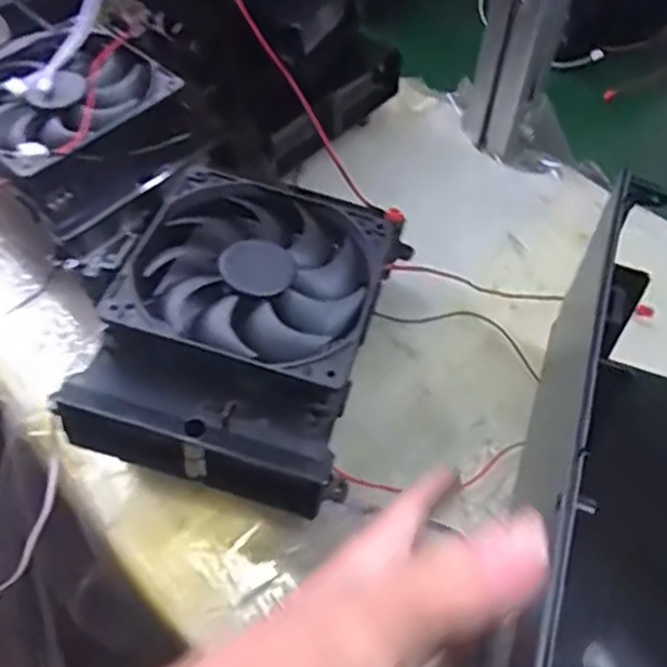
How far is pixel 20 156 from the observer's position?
406 millimetres

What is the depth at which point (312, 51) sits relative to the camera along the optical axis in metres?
0.447

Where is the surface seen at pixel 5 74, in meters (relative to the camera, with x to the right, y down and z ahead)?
(-0.212, -0.168, 0.459)

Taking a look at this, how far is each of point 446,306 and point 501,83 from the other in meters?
0.186

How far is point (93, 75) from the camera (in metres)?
0.458

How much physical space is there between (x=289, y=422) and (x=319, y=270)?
0.085 metres

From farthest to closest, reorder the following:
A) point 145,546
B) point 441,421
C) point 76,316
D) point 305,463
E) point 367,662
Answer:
point 76,316, point 441,421, point 145,546, point 305,463, point 367,662

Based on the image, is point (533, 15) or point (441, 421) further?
point (533, 15)

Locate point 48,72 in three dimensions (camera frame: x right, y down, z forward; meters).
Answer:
(-0.183, -0.168, 0.455)

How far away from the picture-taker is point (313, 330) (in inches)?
13.63

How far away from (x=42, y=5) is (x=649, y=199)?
531mm

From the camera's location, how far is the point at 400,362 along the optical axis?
43.9 cm

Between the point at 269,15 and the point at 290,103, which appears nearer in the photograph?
the point at 269,15

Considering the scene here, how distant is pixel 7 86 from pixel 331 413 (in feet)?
1.025

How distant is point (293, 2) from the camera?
1.399ft

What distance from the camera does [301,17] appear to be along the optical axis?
16.85 inches

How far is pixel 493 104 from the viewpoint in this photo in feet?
1.745

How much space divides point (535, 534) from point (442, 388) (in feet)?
0.807

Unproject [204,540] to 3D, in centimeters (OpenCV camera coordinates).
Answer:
(-6.6, 10.5, 35.9)

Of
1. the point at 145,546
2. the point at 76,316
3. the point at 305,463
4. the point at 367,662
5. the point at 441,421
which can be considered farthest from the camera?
the point at 76,316

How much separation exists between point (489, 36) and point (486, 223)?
0.432 ft

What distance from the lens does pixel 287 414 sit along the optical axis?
337 mm
